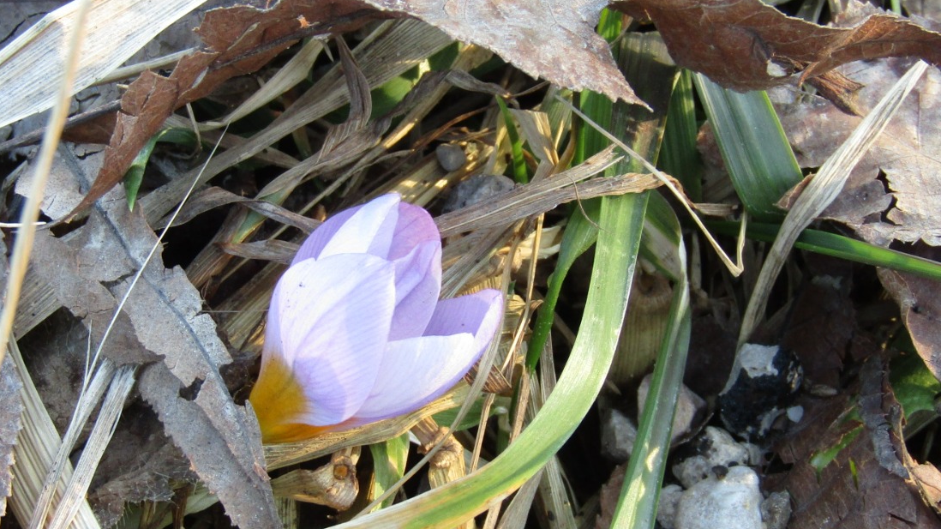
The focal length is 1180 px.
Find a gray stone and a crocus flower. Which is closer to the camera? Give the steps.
Gray stone: at (722, 515), depth ~ 20.0 cm
Crocus flower: at (365, 325), depth ~ 17.8 cm
Compare the depths: 17.8 < 20.0
Answer: crocus flower
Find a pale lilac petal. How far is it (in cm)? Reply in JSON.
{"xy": [332, 331], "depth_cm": 18.0}
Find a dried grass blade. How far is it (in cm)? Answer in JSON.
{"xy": [824, 194], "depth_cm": 20.7}
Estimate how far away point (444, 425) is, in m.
0.212
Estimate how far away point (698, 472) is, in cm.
20.9
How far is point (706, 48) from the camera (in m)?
0.203
